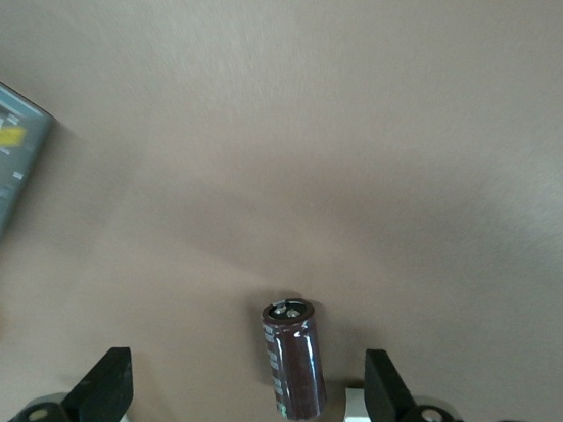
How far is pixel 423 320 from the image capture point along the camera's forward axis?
8.98 inches

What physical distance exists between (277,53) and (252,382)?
0.195 meters

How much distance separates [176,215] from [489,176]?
0.560 feet

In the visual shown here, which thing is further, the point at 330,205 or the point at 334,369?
the point at 334,369

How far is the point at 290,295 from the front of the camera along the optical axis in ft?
0.761

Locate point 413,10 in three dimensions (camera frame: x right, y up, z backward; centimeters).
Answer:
(6.3, 9.6, -19.3)

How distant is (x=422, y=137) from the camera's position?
20.5cm

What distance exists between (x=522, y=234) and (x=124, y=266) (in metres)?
0.226

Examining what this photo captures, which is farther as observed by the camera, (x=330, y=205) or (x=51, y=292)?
(x=51, y=292)

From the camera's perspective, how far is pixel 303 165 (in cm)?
21.4

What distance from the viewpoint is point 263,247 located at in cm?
22.6

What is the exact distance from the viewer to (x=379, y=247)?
0.221 metres

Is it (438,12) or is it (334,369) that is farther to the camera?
(334,369)

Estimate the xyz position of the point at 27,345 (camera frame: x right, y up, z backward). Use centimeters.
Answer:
(-17.0, -9.0, -25.6)

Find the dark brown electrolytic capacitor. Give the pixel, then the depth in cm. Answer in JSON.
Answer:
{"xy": [294, 358], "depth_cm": 21.1}

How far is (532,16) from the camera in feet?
0.621

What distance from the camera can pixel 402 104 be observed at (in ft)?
0.665

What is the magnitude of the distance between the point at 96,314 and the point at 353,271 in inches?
6.37
